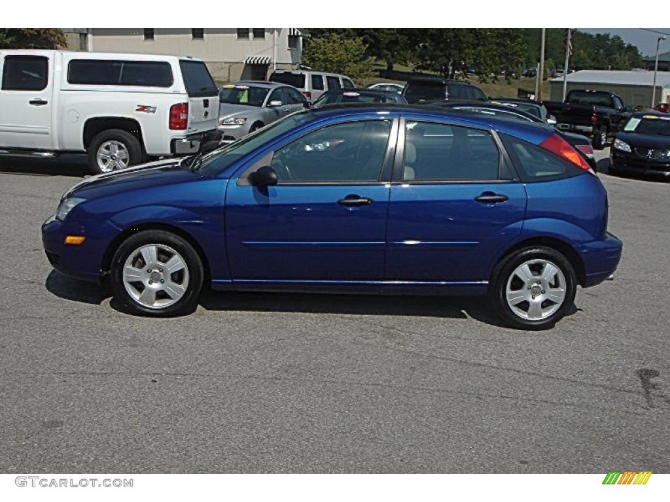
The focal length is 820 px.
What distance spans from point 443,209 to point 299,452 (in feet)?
8.18

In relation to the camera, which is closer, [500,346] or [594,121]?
[500,346]

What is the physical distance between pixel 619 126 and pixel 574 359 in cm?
2106

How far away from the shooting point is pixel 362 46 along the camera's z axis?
163ft

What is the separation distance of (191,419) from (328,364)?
1176 mm

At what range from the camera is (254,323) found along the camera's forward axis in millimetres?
6117

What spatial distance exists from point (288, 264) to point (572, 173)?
7.48 feet

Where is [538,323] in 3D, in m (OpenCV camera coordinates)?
(1.56, 0.55, 6.25)

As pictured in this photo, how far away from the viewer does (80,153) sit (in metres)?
13.1

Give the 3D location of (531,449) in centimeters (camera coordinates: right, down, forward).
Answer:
(104, 105, 432)

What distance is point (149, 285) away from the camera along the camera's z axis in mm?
6094

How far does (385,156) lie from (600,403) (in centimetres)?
236

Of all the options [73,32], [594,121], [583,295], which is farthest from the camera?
[73,32]

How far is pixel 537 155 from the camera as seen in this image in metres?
6.27

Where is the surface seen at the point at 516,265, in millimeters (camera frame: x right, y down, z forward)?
(1379, 107, 6195)

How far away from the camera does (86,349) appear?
5.46 metres

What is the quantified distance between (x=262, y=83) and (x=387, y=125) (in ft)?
44.1

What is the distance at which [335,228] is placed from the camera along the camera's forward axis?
6.02m

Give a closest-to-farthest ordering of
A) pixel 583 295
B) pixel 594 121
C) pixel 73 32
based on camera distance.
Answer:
pixel 583 295
pixel 594 121
pixel 73 32

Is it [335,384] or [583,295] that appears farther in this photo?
[583,295]

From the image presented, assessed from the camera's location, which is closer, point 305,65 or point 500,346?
point 500,346

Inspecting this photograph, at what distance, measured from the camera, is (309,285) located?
616 cm

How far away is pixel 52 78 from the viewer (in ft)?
41.7
